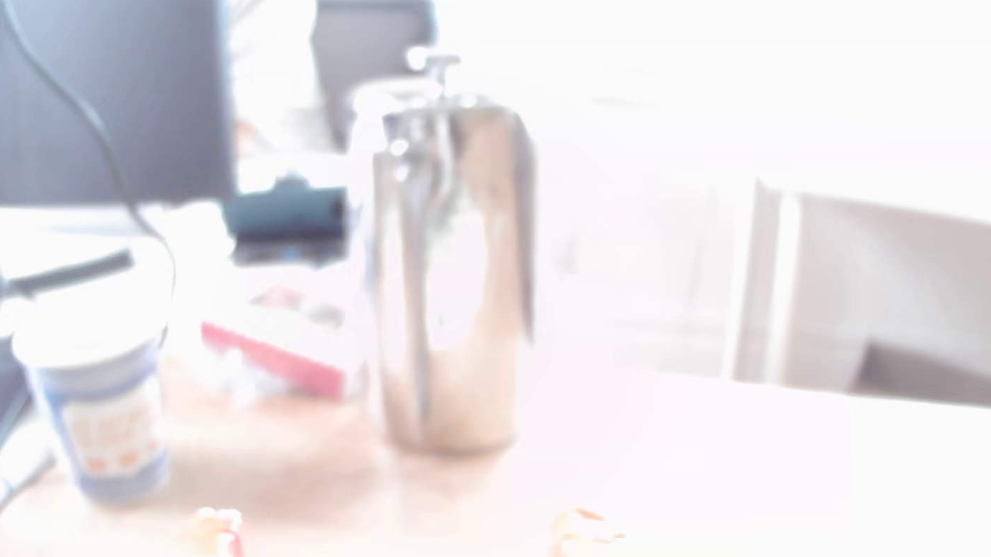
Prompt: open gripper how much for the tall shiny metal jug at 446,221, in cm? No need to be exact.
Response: Roughly 9 centimeters

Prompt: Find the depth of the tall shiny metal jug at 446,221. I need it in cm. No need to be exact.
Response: Roughly 43 centimeters

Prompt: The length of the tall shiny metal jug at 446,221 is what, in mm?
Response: Roughly 219 millimeters

